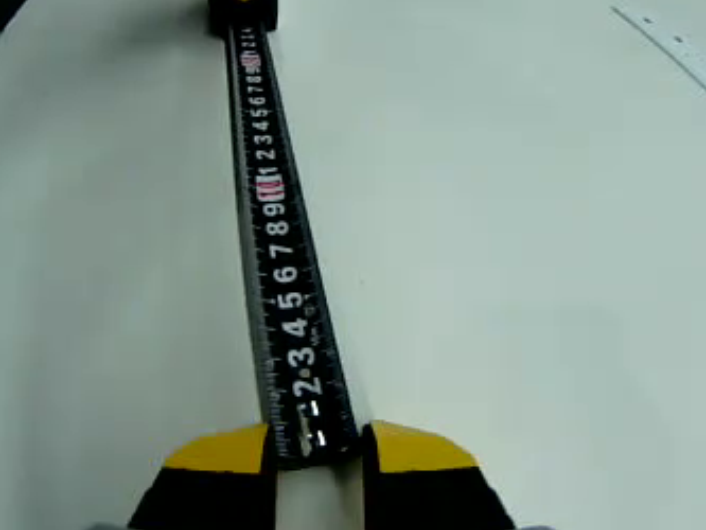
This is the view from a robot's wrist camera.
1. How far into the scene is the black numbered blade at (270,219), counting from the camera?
0.159 m from the camera.
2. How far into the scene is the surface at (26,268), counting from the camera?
0.161 m from the camera.
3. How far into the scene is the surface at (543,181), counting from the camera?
0.192 m from the camera.
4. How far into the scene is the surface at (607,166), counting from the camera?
0.199 m from the camera.
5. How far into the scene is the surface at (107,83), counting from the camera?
0.235 m from the camera.
